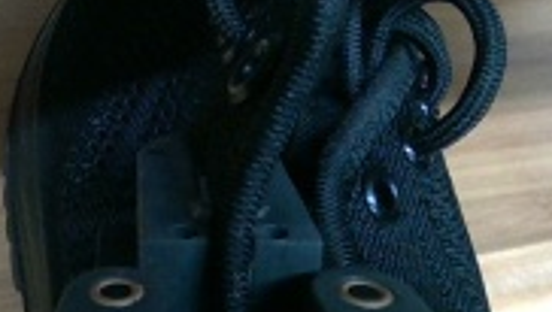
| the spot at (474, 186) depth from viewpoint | 11 inches |
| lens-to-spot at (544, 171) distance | 11 inches |
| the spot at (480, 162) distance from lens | 11 inches |
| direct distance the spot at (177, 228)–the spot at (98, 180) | 2 inches |
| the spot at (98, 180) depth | 5 inches |
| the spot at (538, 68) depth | 13 inches |
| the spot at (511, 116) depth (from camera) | 12 inches |
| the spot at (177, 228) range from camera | 3 inches |
